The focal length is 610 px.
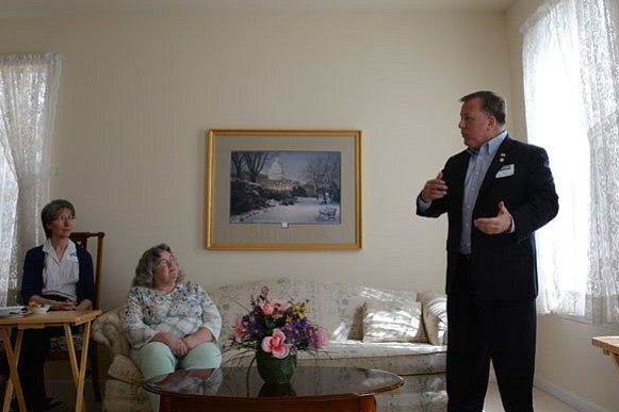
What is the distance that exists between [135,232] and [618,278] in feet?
10.7

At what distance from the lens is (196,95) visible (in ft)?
15.5

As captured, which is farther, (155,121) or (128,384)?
(155,121)

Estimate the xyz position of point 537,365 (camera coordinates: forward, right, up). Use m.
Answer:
(4.32, 1.62, -1.14)

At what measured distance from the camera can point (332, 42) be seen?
4.76 metres

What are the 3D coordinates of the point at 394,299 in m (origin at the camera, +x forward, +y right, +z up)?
(4.29, 0.60, -0.66)

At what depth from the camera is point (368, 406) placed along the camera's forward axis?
2369mm

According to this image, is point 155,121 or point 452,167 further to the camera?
point 155,121

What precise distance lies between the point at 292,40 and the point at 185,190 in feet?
4.69

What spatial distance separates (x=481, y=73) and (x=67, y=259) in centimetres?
329

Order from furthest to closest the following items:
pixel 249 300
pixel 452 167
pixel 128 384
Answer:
pixel 249 300 > pixel 128 384 > pixel 452 167

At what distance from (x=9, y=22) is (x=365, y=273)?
342 centimetres

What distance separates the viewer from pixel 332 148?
4.63 meters

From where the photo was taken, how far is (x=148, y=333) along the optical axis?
3.28 m

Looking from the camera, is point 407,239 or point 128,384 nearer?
point 128,384

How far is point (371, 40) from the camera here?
4770mm

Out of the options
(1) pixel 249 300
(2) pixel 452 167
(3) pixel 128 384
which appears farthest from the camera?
(1) pixel 249 300

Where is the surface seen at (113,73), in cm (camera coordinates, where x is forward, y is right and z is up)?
(475, -152, 103)

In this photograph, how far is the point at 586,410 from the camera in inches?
138

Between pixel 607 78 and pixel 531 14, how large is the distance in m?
1.36

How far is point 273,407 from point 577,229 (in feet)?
6.96

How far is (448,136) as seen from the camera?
468 centimetres

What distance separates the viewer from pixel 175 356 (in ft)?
10.6
